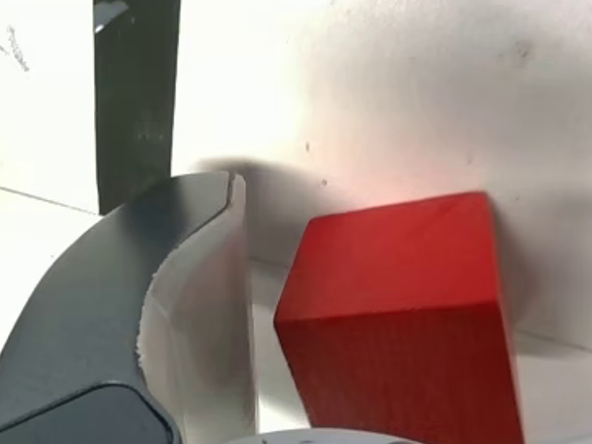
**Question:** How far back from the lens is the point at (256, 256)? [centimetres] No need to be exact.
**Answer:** The camera is 16 centimetres from the point at (256, 256).

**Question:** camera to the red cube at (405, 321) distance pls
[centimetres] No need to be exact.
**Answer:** Maybe 11 centimetres.

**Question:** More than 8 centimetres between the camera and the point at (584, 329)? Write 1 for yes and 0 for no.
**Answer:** 1

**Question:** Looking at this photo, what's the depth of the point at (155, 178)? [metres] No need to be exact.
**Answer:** Roughly 0.16 metres from the viewpoint.

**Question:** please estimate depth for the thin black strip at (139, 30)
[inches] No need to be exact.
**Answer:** That's 5 inches.

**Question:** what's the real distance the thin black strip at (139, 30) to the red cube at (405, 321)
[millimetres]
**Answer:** Roughly 83 millimetres in a straight line.

